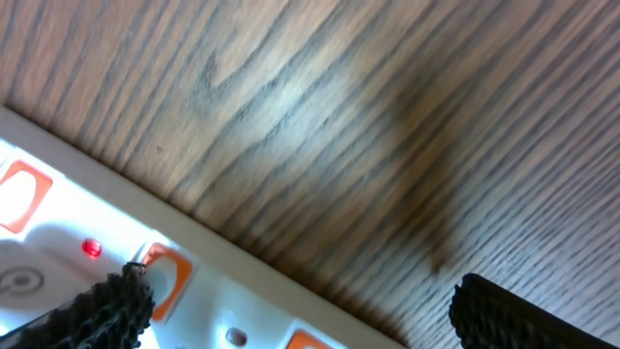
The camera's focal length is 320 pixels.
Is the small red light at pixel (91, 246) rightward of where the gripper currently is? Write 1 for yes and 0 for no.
0

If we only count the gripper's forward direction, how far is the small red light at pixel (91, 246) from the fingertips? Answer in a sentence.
In the pointing direction, the distance still to close between the jaws and the small red light at pixel (91, 246) is 0.008m.

